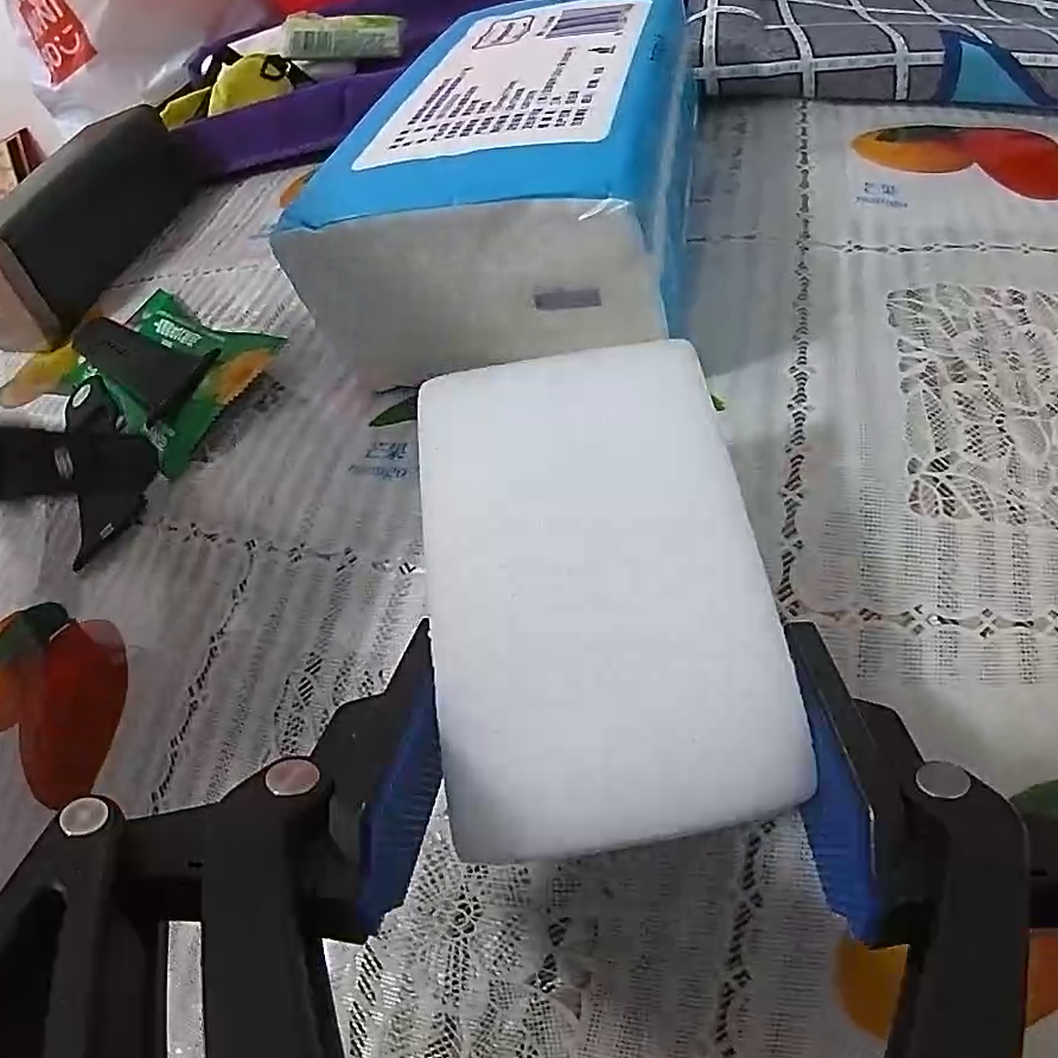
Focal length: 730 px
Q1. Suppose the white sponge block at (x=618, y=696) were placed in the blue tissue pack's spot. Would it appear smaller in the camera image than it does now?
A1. yes

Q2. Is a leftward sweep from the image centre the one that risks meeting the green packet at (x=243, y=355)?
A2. yes

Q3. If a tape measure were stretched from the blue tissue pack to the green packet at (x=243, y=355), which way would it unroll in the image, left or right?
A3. left

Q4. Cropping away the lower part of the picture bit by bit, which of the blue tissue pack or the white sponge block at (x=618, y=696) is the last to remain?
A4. the blue tissue pack

